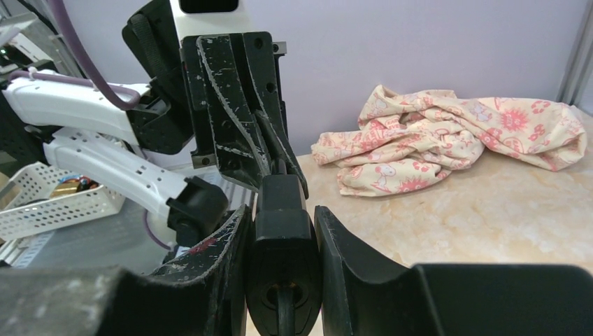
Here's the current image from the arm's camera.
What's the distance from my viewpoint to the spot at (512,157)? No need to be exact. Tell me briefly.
The depth of the spot at (512,157) is 0.56 m.
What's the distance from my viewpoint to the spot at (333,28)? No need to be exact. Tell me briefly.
The depth of the spot at (333,28) is 0.60 m.
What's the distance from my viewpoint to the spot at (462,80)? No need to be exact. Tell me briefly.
The depth of the spot at (462,80) is 0.67 m.
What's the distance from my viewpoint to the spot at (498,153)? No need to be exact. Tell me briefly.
The depth of the spot at (498,153) is 0.58 m.
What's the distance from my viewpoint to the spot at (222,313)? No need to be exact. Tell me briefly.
The depth of the spot at (222,313) is 0.08 m.
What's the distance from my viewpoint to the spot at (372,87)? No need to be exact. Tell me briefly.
The depth of the spot at (372,87) is 0.68 m.
